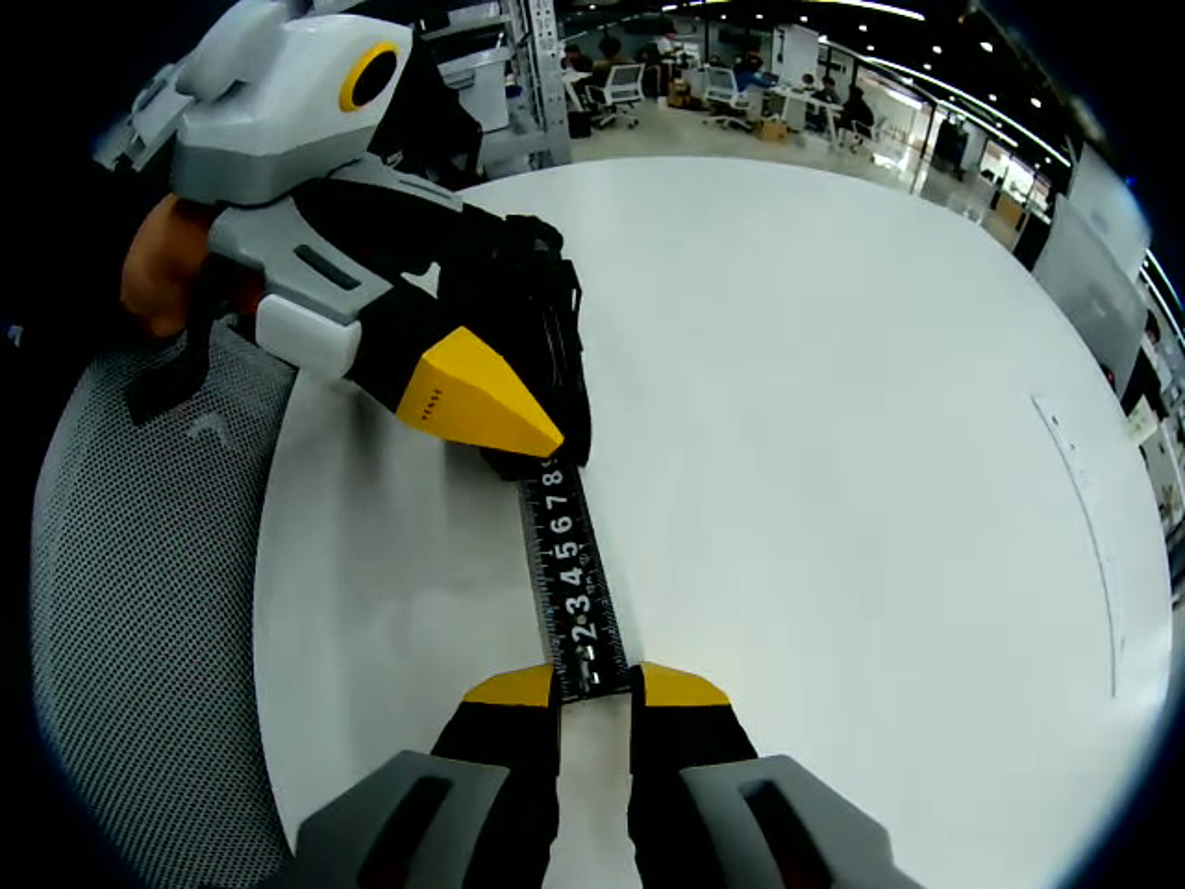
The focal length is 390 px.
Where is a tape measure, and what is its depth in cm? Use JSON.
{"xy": [565, 565], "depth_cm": 12.5}
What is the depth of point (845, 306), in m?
0.214
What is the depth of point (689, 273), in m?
0.230
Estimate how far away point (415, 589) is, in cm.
14.6
